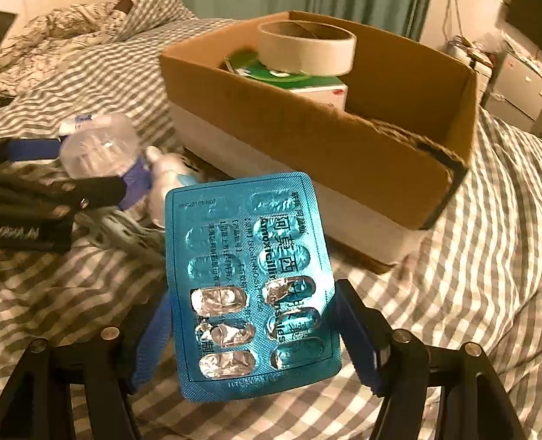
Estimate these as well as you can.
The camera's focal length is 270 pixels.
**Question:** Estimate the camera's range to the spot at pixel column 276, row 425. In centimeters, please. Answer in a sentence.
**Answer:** The z-distance from the camera to the spot at pixel column 276, row 425 is 11.6 centimetres.

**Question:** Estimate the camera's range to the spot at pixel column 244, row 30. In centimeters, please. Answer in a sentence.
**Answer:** The z-distance from the camera to the spot at pixel column 244, row 30 is 21.4 centimetres.

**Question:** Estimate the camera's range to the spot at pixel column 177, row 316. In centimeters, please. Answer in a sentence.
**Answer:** The z-distance from the camera to the spot at pixel column 177, row 316 is 9.8 centimetres.

